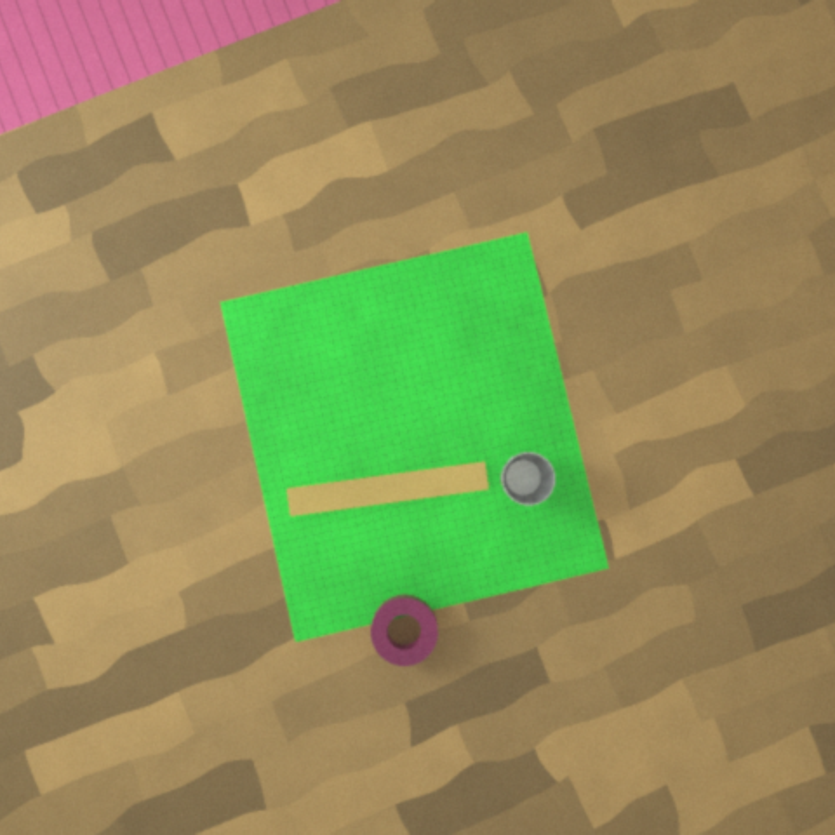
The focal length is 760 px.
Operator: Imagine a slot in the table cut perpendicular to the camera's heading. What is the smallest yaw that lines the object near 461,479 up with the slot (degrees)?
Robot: about 8°
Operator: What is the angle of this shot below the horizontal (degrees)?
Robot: about 87°
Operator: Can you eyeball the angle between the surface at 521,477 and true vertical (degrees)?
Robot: about 90°
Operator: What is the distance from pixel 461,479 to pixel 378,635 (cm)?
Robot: about 16.3 cm
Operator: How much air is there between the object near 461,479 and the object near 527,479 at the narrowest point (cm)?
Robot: about 1.5 cm
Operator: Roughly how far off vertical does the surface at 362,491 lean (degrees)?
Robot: about 90°
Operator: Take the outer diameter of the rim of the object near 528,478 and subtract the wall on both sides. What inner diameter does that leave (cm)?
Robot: about 4.5 cm
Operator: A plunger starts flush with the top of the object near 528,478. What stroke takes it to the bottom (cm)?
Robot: about 3.6 cm
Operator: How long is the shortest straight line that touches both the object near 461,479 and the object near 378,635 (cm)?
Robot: about 8.7 cm
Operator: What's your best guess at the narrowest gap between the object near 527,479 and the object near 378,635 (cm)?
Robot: about 12.6 cm
